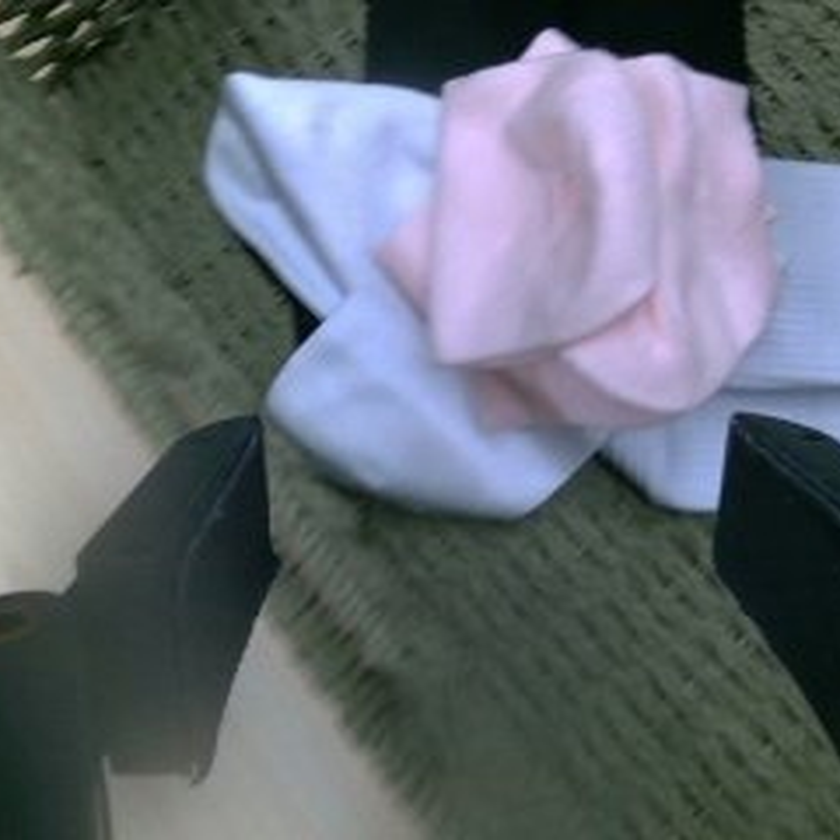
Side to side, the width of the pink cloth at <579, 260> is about 10 cm.
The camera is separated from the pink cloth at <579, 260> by 19 cm.
